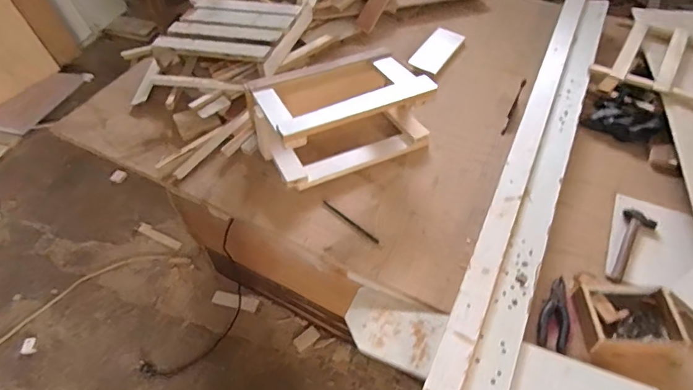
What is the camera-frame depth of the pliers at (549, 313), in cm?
76.3
